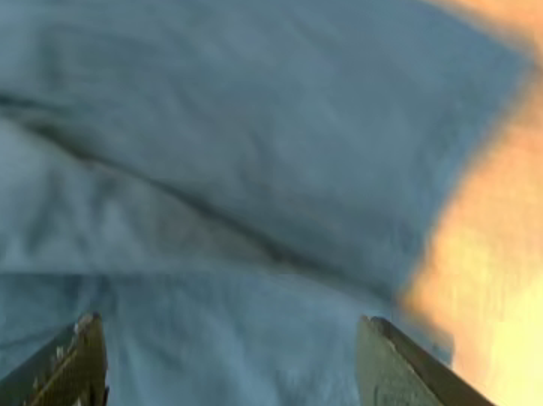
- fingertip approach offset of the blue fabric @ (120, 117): 16.1 cm
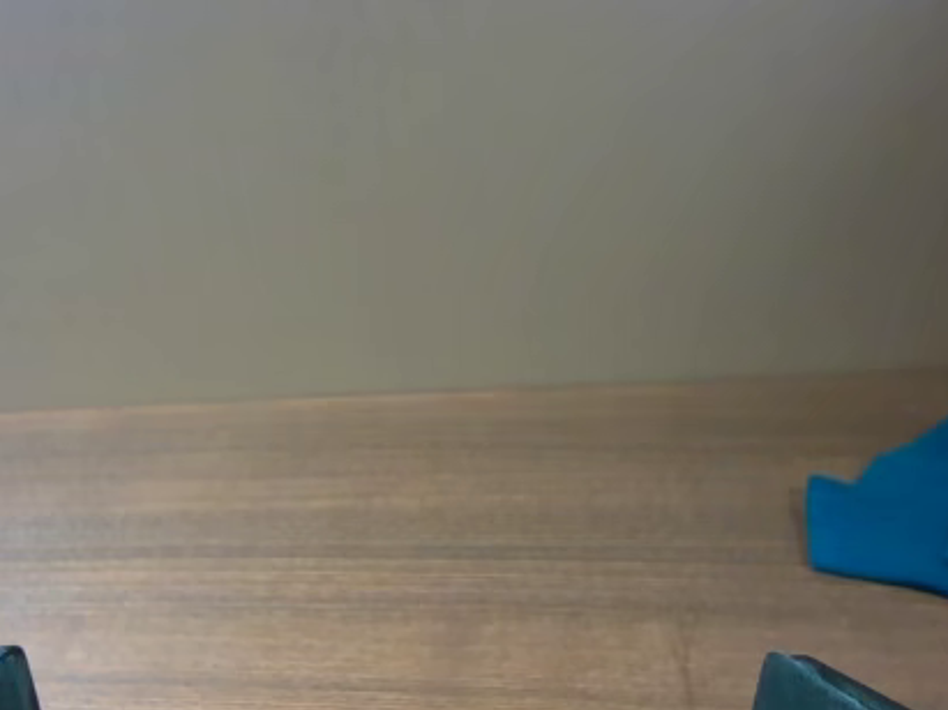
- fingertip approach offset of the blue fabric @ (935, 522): 26.3 cm
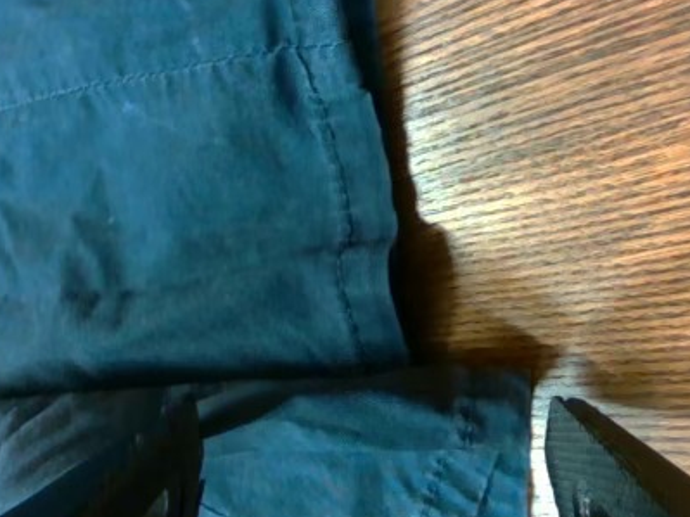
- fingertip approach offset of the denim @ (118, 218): 5.8 cm
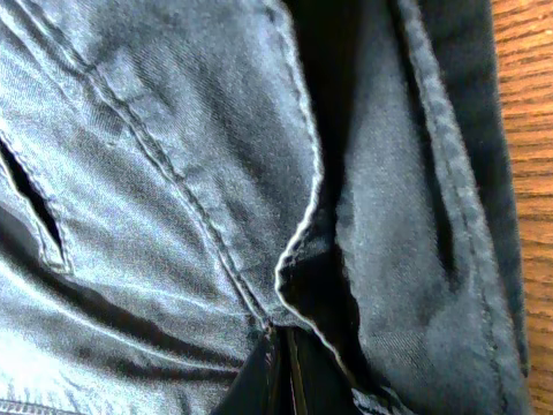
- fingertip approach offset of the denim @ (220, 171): 1.4 cm
